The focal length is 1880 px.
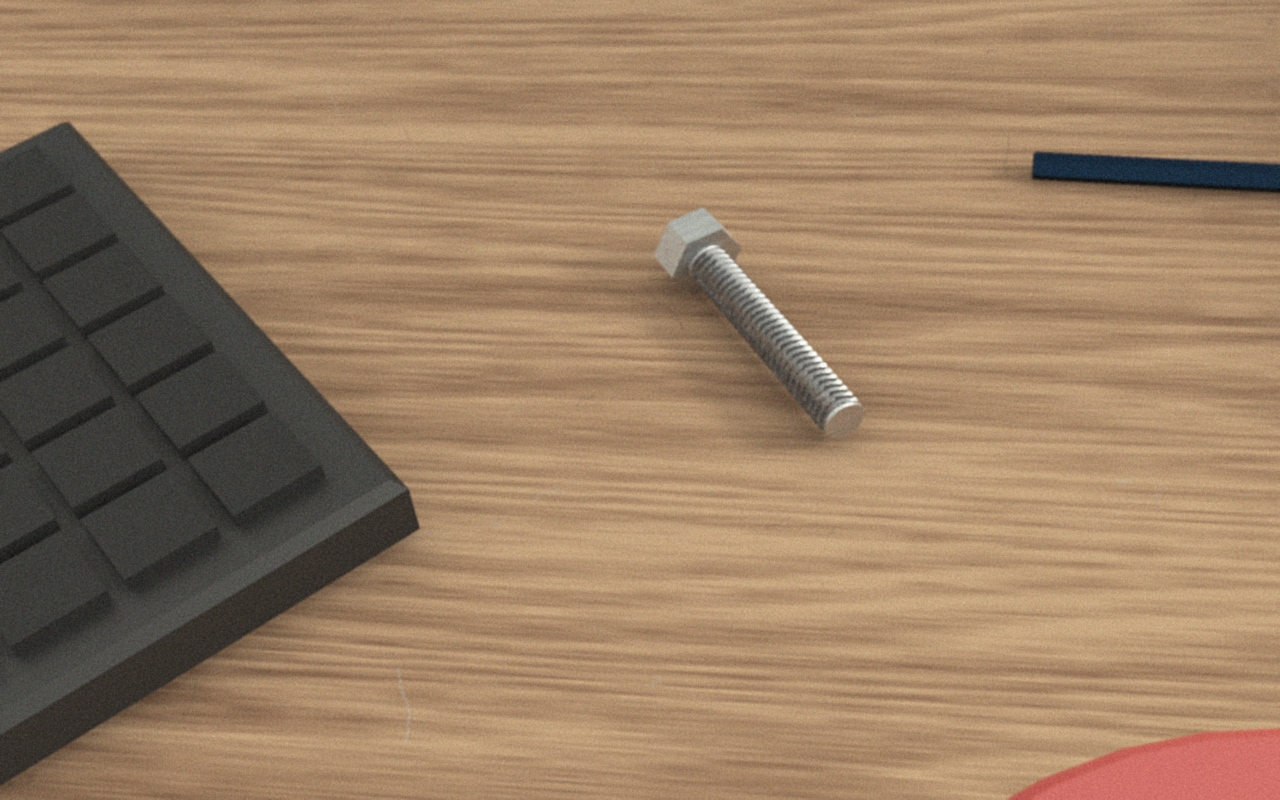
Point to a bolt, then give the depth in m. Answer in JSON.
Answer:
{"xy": [756, 318], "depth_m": 0.324}

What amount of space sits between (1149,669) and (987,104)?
136mm

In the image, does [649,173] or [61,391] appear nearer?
[61,391]

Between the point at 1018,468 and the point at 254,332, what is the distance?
0.433 feet

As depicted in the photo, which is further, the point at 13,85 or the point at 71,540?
the point at 13,85

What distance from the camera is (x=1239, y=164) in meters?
0.346

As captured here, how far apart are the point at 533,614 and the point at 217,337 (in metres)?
0.078

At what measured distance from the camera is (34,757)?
0.282m

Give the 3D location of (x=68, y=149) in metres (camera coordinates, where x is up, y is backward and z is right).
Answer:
(0.049, -0.368, -0.112)

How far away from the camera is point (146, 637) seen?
28.4 cm

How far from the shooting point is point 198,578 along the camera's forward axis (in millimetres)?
290

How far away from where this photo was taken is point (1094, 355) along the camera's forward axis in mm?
323

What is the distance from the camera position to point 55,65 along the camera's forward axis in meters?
0.413

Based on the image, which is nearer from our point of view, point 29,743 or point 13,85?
point 29,743

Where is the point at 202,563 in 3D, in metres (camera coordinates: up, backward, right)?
(-0.025, -0.292, -0.068)

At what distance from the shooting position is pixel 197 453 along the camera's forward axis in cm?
30.4

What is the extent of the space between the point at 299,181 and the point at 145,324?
6.2 cm

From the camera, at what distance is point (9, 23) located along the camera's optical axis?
1.399 ft
